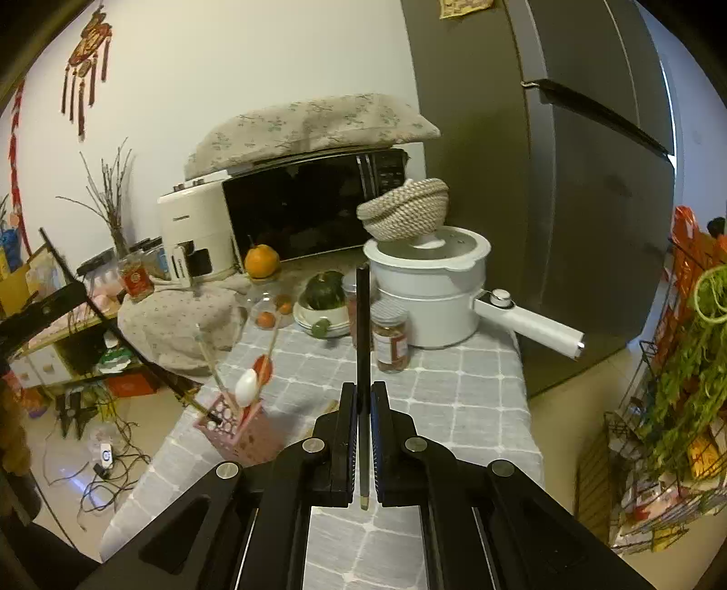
1. What is the distance between the camera and pixel (511, 472)? Tell me briefly.
Roughly 6.0 centimetres.
2. Identify whichever of pixel (505, 157) and pixel (337, 240) lies farther from the camera. Tell me briefly.
Probably pixel (337, 240).
3. From this vantage point, how far off is pixel (171, 328)? Tell me briefly.
Close to 67.8 centimetres.
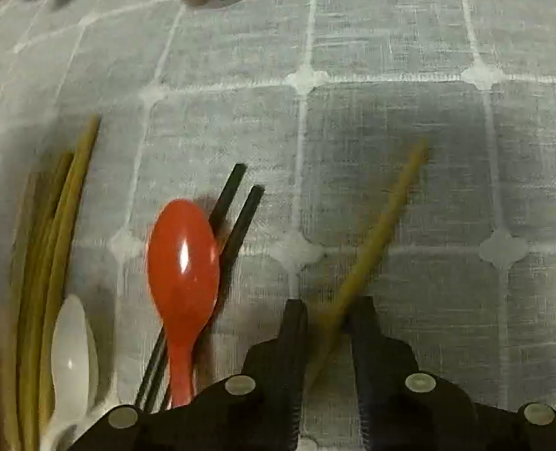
4. What is the distance between the camera and pixel (98, 205)? Tell me briefly.
Roughly 15.8 centimetres.
5. Identify whichever of pixel (372, 109) and pixel (34, 245) lies farther from the camera. Tell me briefly.
Probably pixel (34, 245).
6. From this vantage point, how far off is pixel (80, 409)? Tell me briefly.
Close to 13.4 centimetres.
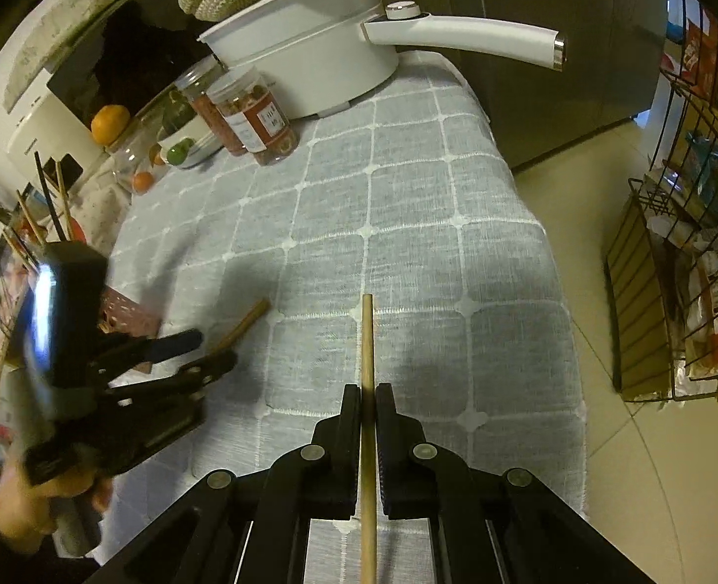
7. What is the distance between the camera and pixel (279, 469)? Tell me briefly.
Roughly 6.1 centimetres.
8. Identify whichever of pixel (459, 240) and pixel (276, 246) lies farther from the camera. Tell me briefly.
Probably pixel (276, 246).
9. From this vantage point, how far off is pixel (156, 347)? Tell me briefly.
Close to 19.1 centimetres.
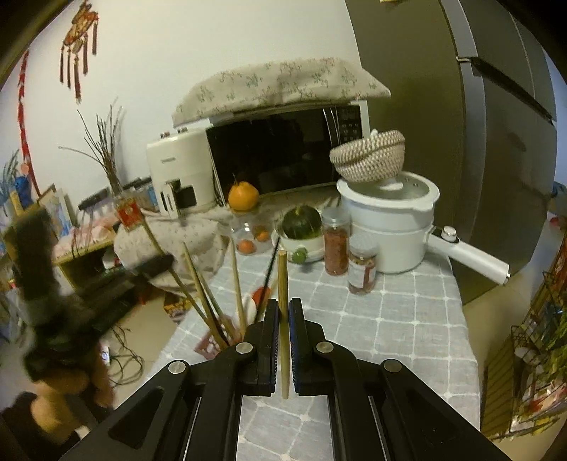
10. What is the distance between the camera and pixel (204, 88)? Tell me briefly.
Roughly 41.9 centimetres.
11. Identify whichever of pixel (318, 300) and pixel (327, 143) lies farther from the camera. Tell me briefly.
Probably pixel (327, 143).
12. From this vantage point, how far off is pixel (355, 170)? Tell me briefly.
Close to 40.3 centimetres.
